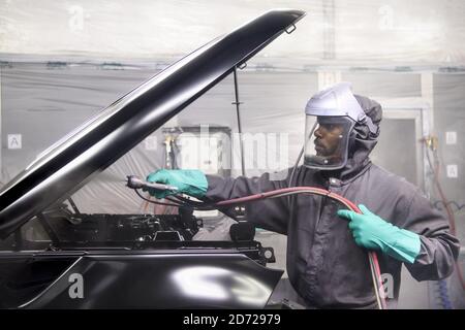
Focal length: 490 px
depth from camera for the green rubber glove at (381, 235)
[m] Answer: roughly 1.58 m
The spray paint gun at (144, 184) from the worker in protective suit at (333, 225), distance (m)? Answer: roughly 0.67 m
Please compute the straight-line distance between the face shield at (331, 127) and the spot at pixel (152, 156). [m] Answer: roughly 0.66 m
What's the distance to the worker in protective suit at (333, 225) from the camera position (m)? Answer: roughly 1.68 m
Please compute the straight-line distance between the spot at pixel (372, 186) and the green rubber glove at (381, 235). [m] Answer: roughly 0.19 m
